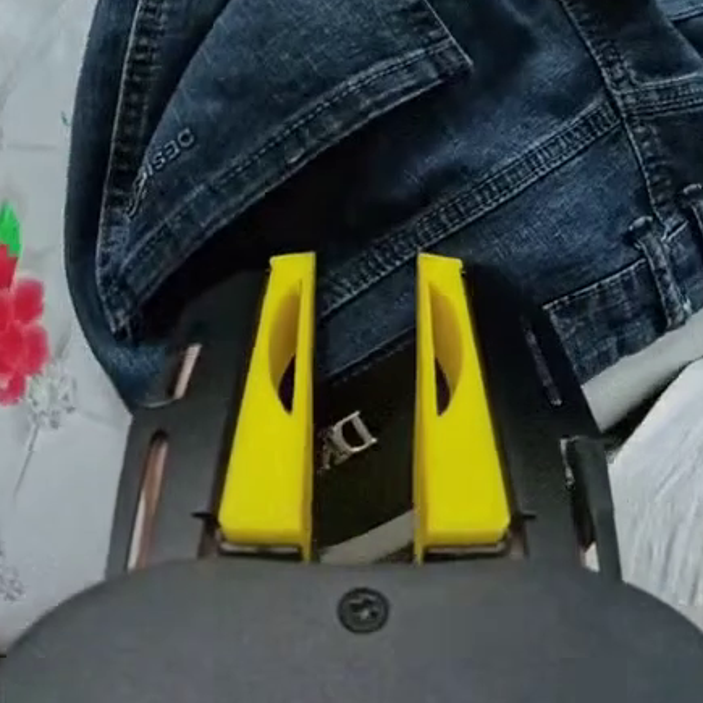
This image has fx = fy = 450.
Prompt: Camera-to-spot at (29, 382) range? Report lengths in centimeters.
Response: Roughly 18.5 cm

Prompt: How much is the distance from the spot at (65, 438) to the spot at (55, 496)? Report lengths in centimeters.
Response: Roughly 3.2 cm

Prompt: Does the gap between the lens and the spot at (7, 147) exceed 8.9 cm? Yes or no?
Response: Yes

Prompt: In this picture, how far from the camera is the spot at (18, 130)? Report lengths in centimeters.
Response: Roughly 17.4 cm

Prompt: From this vantage point, how far off is the spot at (55, 496)? Report lengths in centimeters.
Response: Roughly 19.0 cm

Prompt: Give the 3D distance separating the spot at (16, 296) and the spot at (29, 382). Report lengths in centimeters.
Response: Roughly 4.1 cm

